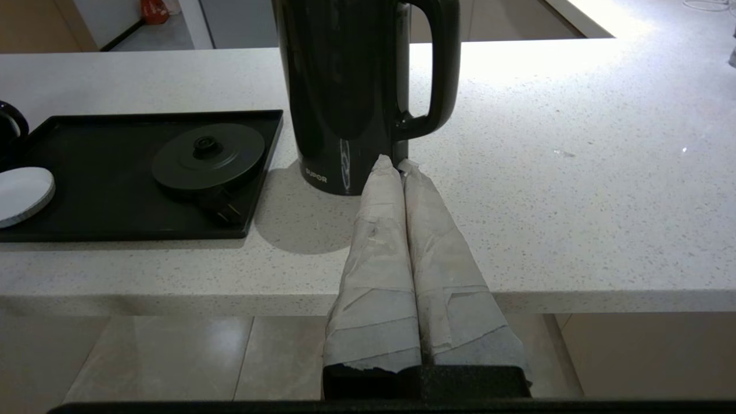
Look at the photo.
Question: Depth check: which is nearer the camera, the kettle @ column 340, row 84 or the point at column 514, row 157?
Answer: kettle @ column 340, row 84

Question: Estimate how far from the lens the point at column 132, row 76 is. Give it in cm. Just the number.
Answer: 64.9

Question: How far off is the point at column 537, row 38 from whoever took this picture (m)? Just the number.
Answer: 1.230

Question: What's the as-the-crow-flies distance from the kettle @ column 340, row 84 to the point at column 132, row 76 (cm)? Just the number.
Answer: 50.5

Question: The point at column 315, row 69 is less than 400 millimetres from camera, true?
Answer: Yes

